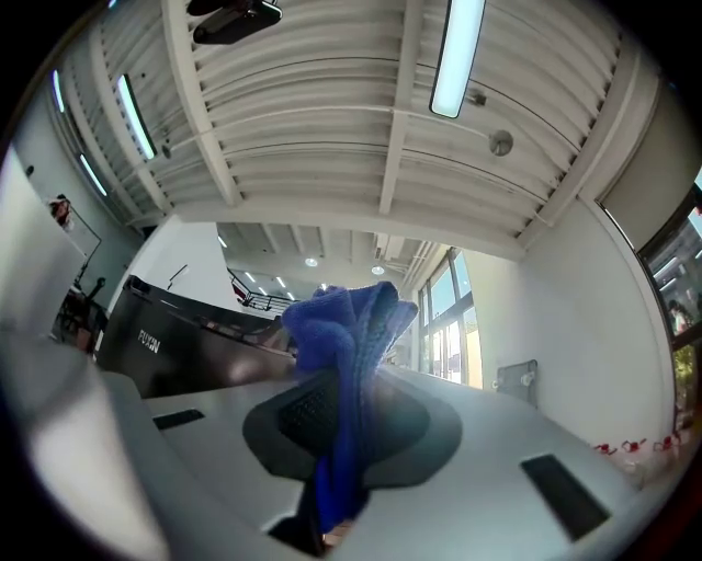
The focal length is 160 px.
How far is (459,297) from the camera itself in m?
3.832

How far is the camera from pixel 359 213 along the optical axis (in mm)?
1714

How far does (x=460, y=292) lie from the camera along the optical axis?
150.74 inches

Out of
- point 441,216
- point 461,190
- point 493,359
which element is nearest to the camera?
point 461,190

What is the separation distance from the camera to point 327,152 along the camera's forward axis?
1.373 meters

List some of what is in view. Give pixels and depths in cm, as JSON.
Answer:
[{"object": "blue cloth", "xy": [341, 352], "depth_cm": 9.3}, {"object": "slatted white ceiling", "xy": [330, 132], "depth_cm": 119.1}]

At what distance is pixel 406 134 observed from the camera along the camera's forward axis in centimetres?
113.1

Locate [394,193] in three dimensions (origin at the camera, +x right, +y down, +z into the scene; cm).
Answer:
(41.0, -97.2, 166.2)

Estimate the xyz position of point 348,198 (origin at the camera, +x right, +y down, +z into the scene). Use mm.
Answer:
(-97, -958, 1782)

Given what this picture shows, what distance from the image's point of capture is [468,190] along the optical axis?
143.2 cm

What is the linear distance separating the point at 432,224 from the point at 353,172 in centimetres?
100.7

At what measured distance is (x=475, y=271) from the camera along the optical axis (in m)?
2.784

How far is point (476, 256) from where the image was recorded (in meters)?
2.779

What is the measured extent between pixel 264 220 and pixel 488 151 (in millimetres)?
2553

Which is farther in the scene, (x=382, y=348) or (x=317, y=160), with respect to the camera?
(x=317, y=160)

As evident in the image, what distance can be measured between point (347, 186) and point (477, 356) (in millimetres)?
3729

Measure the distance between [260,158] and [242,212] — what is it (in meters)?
0.710

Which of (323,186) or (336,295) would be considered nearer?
(336,295)
